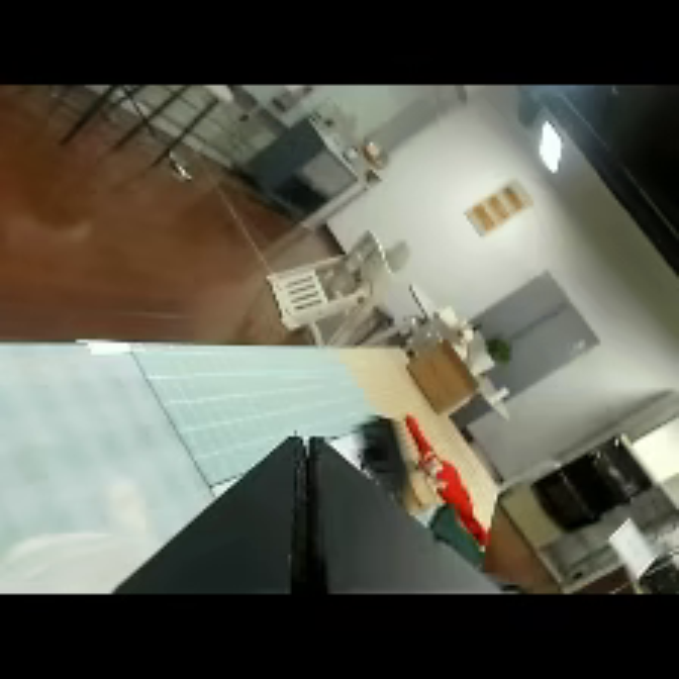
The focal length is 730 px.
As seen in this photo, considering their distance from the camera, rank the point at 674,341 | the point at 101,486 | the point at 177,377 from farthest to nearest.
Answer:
the point at 674,341 → the point at 177,377 → the point at 101,486

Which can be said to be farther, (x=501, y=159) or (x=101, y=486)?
(x=501, y=159)

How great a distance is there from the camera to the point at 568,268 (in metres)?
5.37

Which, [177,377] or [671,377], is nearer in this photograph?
[177,377]

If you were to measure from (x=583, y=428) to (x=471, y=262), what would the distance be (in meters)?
1.50

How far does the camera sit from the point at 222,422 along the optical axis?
47.48 inches

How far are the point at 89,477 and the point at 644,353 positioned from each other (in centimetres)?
508.9

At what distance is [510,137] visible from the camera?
5.51m

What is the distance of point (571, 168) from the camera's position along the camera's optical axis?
5367 mm

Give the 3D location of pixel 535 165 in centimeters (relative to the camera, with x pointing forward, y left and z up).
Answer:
(545.4, -163.6, 139.6)

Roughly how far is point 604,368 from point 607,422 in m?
0.40

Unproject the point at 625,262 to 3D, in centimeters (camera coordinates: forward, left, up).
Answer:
(524.2, -222.8, 64.3)

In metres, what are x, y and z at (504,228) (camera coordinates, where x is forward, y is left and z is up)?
(5.524, -1.427, 0.930)

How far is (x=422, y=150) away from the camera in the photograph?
5.74 meters

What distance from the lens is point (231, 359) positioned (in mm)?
1402

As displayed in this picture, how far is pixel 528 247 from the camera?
5465 millimetres

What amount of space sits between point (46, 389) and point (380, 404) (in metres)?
1.39

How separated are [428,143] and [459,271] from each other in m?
1.04

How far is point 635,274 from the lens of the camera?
5.22 meters

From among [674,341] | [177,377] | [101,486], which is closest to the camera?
[101,486]

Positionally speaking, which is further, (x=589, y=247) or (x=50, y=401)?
(x=589, y=247)

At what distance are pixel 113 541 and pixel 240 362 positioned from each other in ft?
2.17

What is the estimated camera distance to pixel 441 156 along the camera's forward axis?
568.6 centimetres
